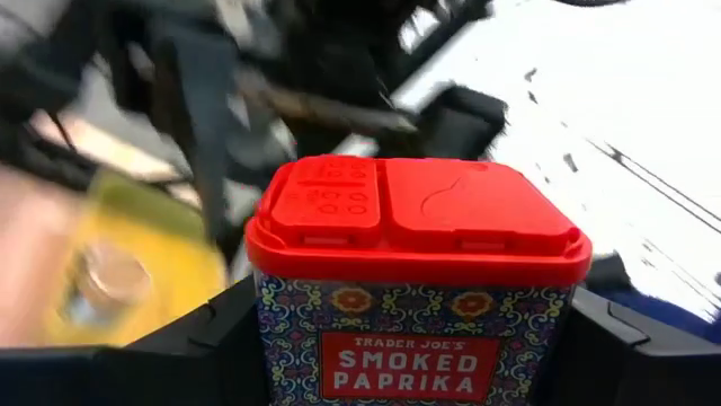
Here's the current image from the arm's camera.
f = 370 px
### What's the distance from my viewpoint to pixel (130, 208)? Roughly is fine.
About 22 inches.

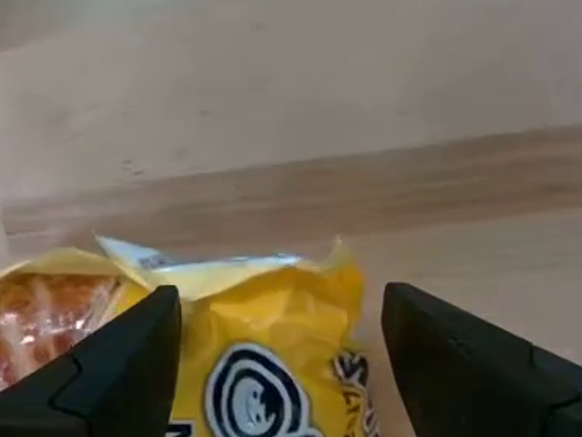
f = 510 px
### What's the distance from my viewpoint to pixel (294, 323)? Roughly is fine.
About 4 inches.

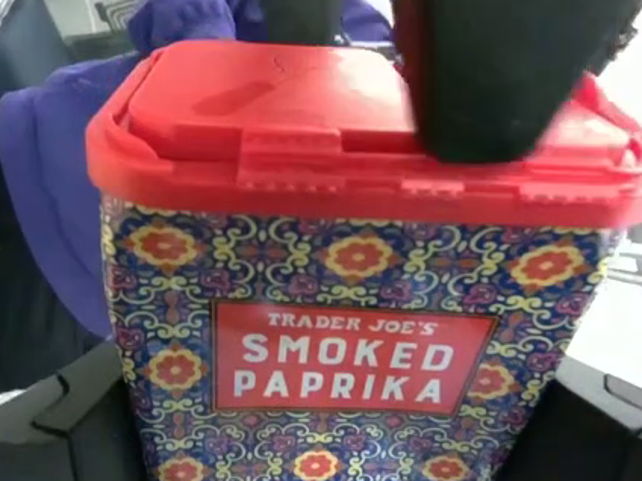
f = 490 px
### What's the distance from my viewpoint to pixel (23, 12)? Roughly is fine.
About 52 inches.

